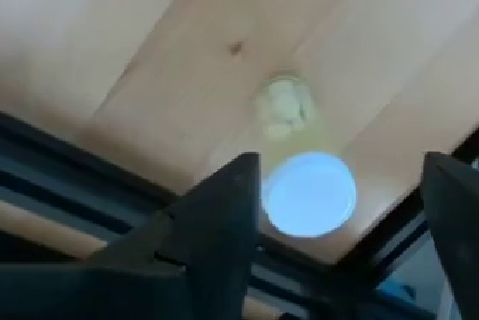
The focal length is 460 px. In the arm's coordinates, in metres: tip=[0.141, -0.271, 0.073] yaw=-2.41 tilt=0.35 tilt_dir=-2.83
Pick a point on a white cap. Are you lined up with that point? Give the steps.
White cap: at (309, 188)
Spot straight below the gripper: (256, 58)
Gap right in the image ≈ -0.001 m
Gap up in the image ≈ -0.014 m
Image right, in the arm's axes = (cos(yaw), sin(yaw)) = (cos(-2.41), sin(-2.41)) = (-0.744, -0.668)
Image up, in the arm's axes = (-sin(yaw), cos(yaw)) = (0.668, -0.744)
Move = gap right × image right + gap up × image up = -0.001 × (-0.744, -0.668) + (-0.014) × (0.668, -0.744) = (-0.009, 0.011) m
Goal = tip + move = (0.141, -0.271) + (-0.009, 0.011) = (0.132, -0.260) m
Length of the move = √((-0.009)² + 0.011²) = 0.014 m
Lined up (within 0.02 m)? 0.014 < 0.02, so yes
